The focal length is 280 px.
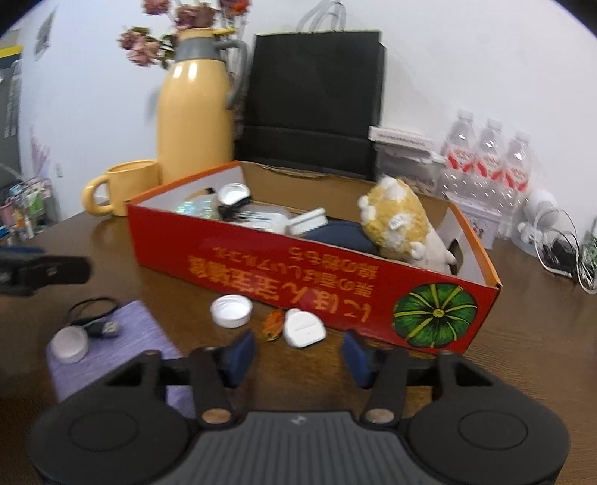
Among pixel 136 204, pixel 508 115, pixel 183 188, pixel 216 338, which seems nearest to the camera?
pixel 216 338

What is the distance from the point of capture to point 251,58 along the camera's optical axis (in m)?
0.422

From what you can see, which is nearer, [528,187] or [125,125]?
[528,187]

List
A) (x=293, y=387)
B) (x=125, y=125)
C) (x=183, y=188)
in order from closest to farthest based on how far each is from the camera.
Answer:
(x=293, y=387) < (x=183, y=188) < (x=125, y=125)

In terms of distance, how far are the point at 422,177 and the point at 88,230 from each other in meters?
0.537

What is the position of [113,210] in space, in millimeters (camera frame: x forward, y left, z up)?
(380, 310, 97)

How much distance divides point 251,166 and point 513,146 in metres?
0.499

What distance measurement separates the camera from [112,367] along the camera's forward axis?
0.492 ft

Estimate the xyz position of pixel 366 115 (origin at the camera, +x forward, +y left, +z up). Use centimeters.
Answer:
(39.3, -10.9, 25.0)

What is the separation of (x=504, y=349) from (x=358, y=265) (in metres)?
0.171

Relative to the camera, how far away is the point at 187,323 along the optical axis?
0.202m

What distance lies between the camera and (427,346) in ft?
0.615

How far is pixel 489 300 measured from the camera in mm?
153

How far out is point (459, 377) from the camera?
0.247ft

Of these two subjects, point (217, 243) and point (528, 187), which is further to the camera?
point (528, 187)

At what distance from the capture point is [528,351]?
192 mm

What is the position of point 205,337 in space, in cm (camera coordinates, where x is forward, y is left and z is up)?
(19.2, 7.0, -5.0)

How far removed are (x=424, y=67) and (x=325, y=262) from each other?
50.6 centimetres

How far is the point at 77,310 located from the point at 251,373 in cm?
17.7

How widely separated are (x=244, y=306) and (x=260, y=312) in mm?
15

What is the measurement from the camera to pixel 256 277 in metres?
0.210

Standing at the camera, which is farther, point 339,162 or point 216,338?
point 339,162

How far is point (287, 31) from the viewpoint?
0.447 meters
